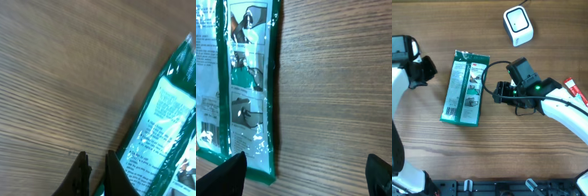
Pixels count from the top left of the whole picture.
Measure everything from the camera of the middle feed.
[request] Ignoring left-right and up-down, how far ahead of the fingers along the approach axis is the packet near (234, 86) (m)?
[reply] It's 0.120 m.
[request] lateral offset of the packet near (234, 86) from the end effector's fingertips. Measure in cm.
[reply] Best guess: 8.4 cm to the left.
